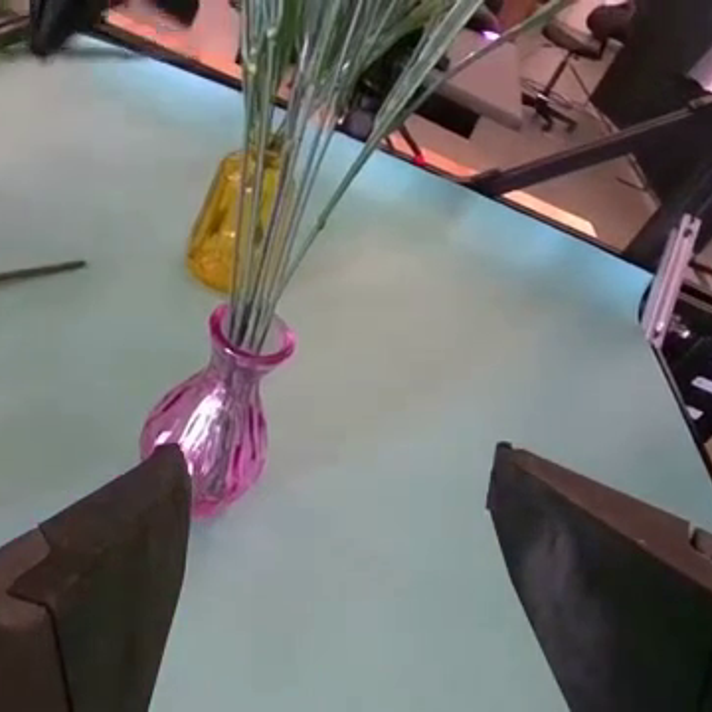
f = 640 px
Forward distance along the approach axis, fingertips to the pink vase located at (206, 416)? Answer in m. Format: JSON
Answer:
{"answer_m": 0.16}
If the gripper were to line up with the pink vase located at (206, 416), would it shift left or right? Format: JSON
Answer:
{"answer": "left"}
